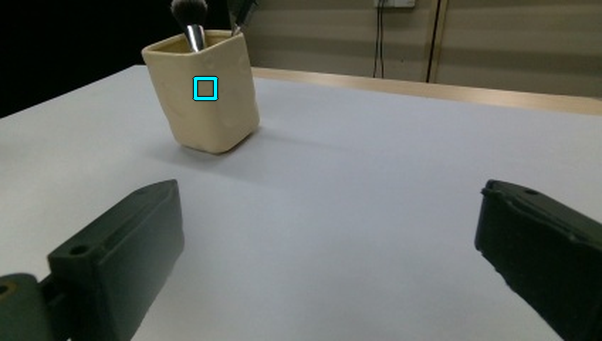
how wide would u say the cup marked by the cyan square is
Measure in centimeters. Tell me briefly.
The cup marked by the cyan square has a width of 9.6 cm.
